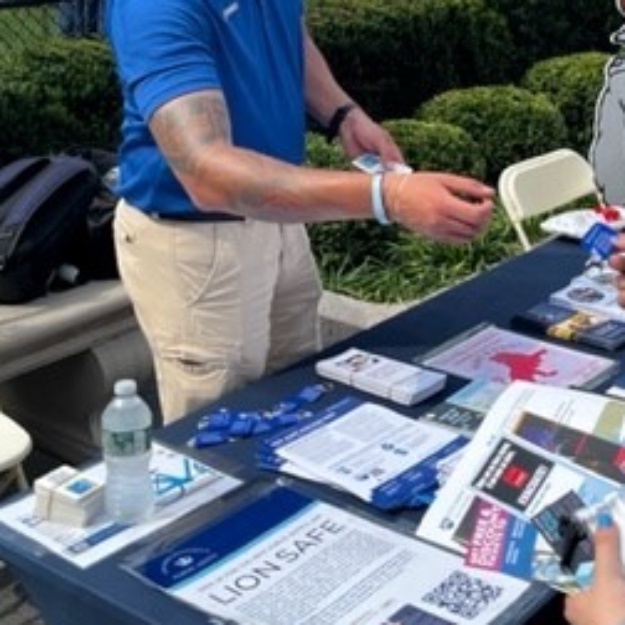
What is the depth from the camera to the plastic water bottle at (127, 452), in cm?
194.7
